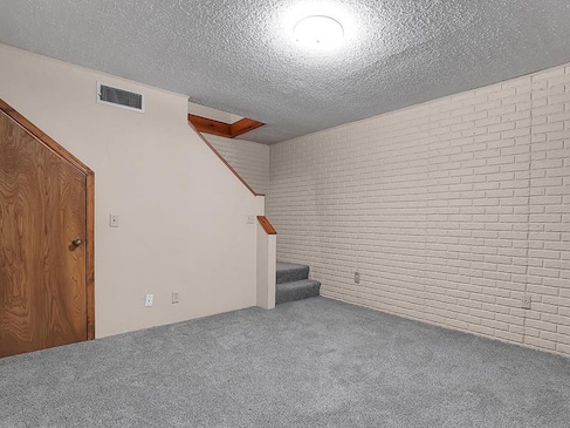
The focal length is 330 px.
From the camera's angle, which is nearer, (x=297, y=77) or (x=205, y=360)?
(x=205, y=360)

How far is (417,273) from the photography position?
369 cm

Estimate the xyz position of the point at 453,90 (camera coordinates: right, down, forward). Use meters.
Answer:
(1.73, -1.25, 3.30)

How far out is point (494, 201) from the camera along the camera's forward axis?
10.1 feet

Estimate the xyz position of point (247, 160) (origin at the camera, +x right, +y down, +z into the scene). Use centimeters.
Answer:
(-60, -89, 557)

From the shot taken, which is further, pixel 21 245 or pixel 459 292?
pixel 459 292

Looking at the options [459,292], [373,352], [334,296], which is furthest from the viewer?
[334,296]

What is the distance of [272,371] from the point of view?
93.7 inches

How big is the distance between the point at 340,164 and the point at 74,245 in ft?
10.6

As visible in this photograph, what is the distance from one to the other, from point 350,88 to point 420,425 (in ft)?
9.59

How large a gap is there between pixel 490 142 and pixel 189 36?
2.85 m

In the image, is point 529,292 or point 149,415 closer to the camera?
point 149,415

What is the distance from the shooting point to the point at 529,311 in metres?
2.80

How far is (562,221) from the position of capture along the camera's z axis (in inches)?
104

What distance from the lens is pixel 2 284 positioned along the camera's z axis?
2.66 meters

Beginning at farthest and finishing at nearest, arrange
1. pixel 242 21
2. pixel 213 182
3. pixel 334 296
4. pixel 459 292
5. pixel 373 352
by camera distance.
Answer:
pixel 334 296 → pixel 213 182 → pixel 459 292 → pixel 373 352 → pixel 242 21

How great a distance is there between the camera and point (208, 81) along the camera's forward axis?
129 inches

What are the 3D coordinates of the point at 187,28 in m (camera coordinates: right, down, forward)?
(-0.67, -1.29, 2.42)

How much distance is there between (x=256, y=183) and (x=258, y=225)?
1.56 m

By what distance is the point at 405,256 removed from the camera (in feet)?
12.5

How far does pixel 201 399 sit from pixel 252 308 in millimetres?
2063

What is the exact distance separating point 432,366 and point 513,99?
252 cm

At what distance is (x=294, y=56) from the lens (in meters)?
2.74
